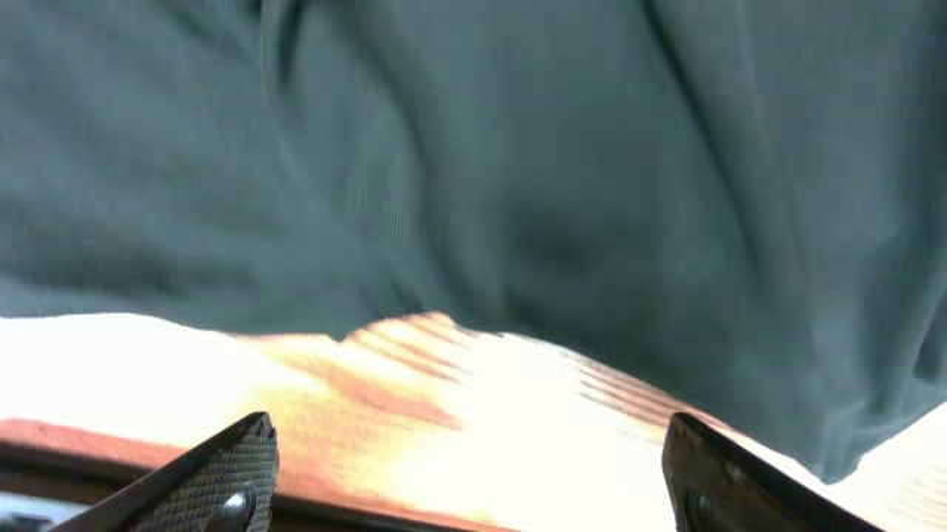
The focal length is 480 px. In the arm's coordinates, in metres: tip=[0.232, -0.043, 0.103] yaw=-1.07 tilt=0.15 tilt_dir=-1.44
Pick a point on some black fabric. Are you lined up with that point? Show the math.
Black fabric: pixel (629, 178)
Spot straight below the gripper: (433, 208)
Gap right in the picture ≈ 0.084 m
Gap up in the picture ≈ 0.010 m
Picture right, in the arm's axes = (cos(yaw), sin(yaw)) = (cos(-1.07), sin(-1.07)) = (0.480, -0.877)
Picture up, in the arm's axes = (-sin(yaw), cos(yaw)) = (0.877, 0.480)
Move = gap right · picture right + gap up · picture up = 0.084 · (0.480, -0.877) + 0.010 · (0.877, 0.480) = (0.049, -0.069) m
Goal = tip + move = (0.232, -0.043) + (0.049, -0.069) = (0.281, -0.112) m
Distance to move = √(0.049² + (-0.069)²) = 0.085 m
Lined up (within 0.02 m)? 0.085 ≥ 0.02, so no
